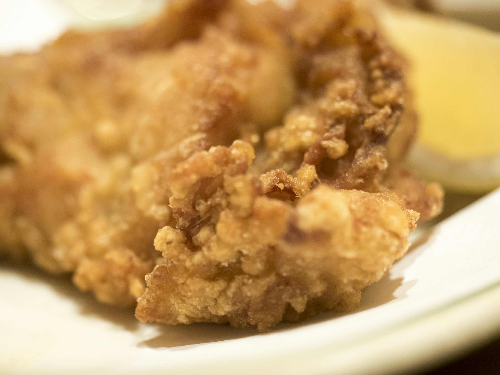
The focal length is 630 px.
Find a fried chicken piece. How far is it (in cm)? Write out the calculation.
Pixel: (268, 244)
Endpoints: (156, 248), (414, 226)
Size in pixels = sqrt((414 - 156)^2 + (248 - 226)^2) = 259 px
Actual size: about 4.2 cm
Depth = focal length * actual size / size in pixels = 630 * 4.2 / 259 = 10.2 cm
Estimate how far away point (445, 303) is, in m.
0.084
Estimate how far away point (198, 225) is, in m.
0.107
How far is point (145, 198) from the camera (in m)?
0.126
